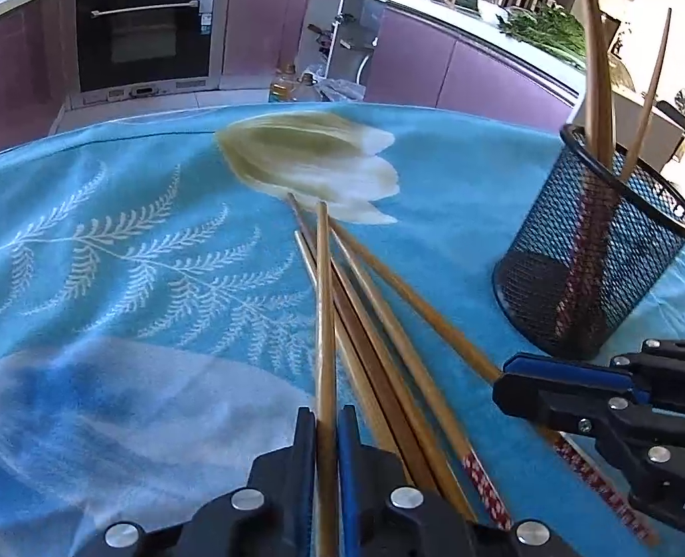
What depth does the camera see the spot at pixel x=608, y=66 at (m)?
about 0.171 m
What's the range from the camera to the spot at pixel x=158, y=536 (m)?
about 0.064 m
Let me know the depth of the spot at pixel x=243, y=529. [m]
about 0.067 m
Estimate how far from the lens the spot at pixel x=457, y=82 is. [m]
about 0.967 m
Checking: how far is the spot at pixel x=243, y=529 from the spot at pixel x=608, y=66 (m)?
about 0.262 m
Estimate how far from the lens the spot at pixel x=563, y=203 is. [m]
about 0.173 m
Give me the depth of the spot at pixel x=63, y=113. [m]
about 1.753 m
